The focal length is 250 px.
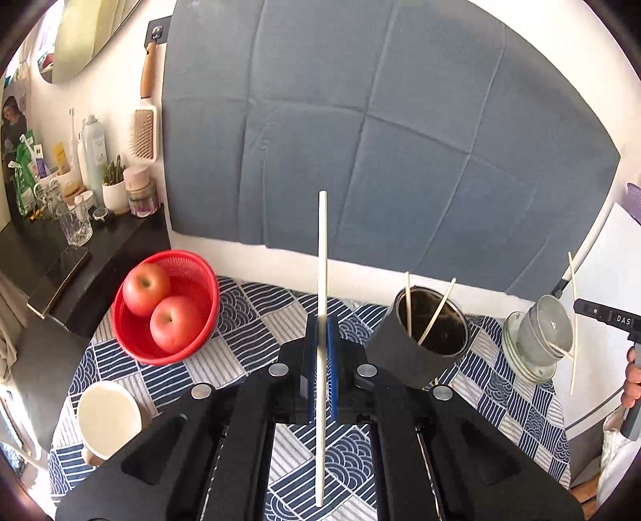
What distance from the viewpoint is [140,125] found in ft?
1.086

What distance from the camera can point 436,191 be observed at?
42.0 cm

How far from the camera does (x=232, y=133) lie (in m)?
0.376

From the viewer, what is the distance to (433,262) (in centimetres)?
52.9

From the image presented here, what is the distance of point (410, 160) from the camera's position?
1.274 feet

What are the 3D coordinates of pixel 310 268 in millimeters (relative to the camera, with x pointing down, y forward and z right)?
(17, 541, -19)

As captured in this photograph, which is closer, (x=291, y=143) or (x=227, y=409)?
(x=227, y=409)

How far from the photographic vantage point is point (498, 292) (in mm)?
585

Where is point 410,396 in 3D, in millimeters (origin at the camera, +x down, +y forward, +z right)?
(44, 67, 29)

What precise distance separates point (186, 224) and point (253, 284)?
9.08 inches

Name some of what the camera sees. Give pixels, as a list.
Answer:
- white chopstick (322, 261)

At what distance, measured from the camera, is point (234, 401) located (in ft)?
0.220

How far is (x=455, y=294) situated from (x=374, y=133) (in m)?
0.441

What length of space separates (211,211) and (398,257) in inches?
16.37

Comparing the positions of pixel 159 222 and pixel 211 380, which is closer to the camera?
pixel 211 380

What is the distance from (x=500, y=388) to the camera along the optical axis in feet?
1.154

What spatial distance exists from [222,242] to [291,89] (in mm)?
354

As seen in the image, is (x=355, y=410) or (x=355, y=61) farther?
(x=355, y=61)
